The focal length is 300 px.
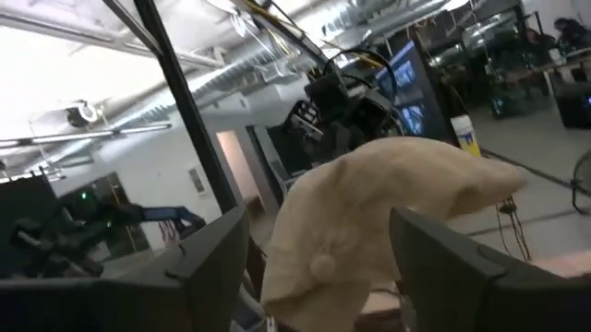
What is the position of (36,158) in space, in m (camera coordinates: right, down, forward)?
(-3.382, -0.136, 3.910)

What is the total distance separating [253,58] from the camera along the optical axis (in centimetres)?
486.2

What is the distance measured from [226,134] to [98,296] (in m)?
5.380

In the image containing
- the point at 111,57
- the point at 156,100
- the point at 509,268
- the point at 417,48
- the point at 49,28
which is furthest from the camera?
the point at 156,100

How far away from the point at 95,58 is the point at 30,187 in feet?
6.209

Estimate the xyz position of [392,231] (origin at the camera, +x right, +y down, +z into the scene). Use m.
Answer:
(0.034, 0.022, 0.103)

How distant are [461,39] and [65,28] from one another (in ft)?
18.206

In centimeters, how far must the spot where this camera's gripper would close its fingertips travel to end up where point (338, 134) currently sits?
27.6

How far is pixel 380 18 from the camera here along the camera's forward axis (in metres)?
4.971

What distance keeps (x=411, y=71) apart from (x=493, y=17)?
5.266 metres

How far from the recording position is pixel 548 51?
4655mm

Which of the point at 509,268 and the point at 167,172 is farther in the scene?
the point at 167,172

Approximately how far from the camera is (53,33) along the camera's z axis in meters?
2.452

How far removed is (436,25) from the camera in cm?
513.2

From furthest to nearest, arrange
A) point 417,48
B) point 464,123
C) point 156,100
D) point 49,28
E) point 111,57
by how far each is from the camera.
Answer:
point 156,100, point 111,57, point 49,28, point 464,123, point 417,48

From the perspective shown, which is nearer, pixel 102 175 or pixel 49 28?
pixel 49 28

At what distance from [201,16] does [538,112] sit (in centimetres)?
535.1

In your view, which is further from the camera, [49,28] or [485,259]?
[49,28]

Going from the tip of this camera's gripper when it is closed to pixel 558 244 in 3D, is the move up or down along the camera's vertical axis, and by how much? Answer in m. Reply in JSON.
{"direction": "down", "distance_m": 0.536}

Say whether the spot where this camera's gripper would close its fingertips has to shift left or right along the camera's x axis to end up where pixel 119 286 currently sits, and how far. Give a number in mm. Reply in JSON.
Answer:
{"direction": "left", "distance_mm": 33}

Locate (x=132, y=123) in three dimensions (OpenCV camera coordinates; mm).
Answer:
(-2692, -762, 5001)

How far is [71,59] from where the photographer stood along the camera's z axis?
3067 mm

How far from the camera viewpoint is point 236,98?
5.251 metres

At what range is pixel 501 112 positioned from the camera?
5.143m

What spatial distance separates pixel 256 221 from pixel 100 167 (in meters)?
2.781

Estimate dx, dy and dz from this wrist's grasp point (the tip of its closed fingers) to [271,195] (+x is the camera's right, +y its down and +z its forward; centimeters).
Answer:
(-40.4, 48.0, 531.5)

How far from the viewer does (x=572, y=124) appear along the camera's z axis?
442.2cm
